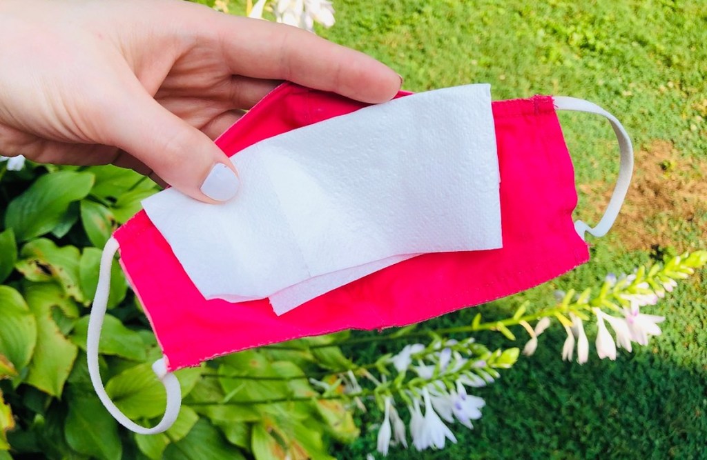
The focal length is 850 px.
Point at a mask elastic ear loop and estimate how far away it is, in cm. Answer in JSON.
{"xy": [93, 355], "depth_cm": 35.0}
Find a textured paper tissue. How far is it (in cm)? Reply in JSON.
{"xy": [344, 198], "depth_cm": 38.2}
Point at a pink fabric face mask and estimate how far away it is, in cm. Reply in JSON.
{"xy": [375, 291], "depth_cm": 40.2}
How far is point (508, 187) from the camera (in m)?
0.378
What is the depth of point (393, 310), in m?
0.395
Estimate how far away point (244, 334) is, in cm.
37.1
